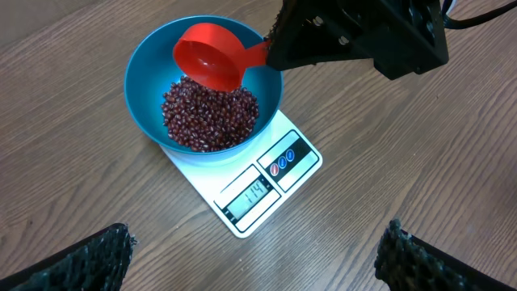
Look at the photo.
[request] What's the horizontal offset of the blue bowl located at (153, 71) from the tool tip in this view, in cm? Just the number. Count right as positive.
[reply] -12.6
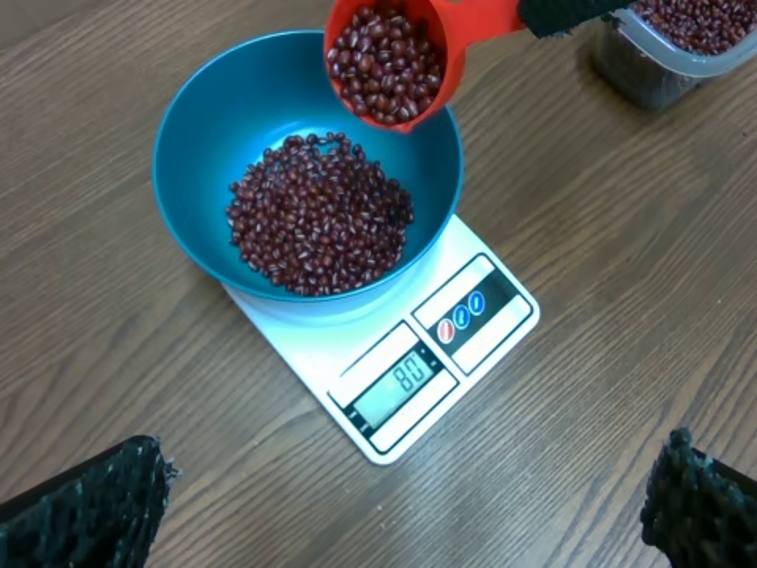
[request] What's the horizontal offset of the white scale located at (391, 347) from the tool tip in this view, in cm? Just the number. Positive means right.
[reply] -1.7
